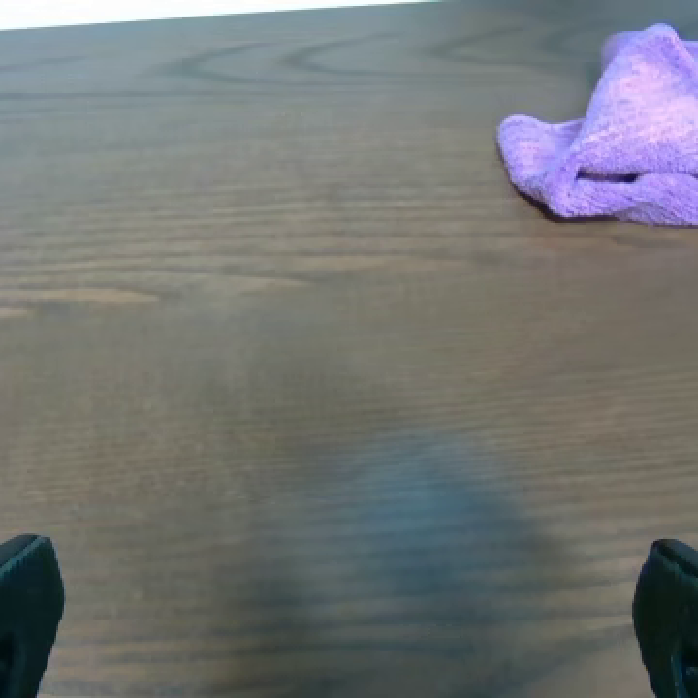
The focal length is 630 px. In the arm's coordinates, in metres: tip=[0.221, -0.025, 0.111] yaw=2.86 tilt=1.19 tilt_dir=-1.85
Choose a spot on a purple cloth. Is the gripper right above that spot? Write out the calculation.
Purple cloth: pixel (697, 148)
Going straight down, the gripper lands: below the picture
Gap right in the picture: about 0.188 m
Gap up in the picture: about 0.265 m
Picture right, in the arm's axes = (cos(yaw), sin(yaw)) = (cos(2.86), sin(2.86)) = (-0.961, 0.278)
Picture up, in the arm's axes = (-sin(yaw), cos(yaw)) = (-0.278, -0.961)
Move = gap right * picture right + gap up * picture up = 0.188 * (-0.961, 0.278) + 0.265 * (-0.278, -0.961) = (-0.254, -0.202) m
Goal = tip + move = (0.221, -0.025) + (-0.254, -0.202) = (-0.033, -0.227) m
Distance to move = sqrt((-0.254)^2 + (-0.202)^2) = 0.325 m
Lined up (within 0.02 m)? 0.325 >= 0.02, so no
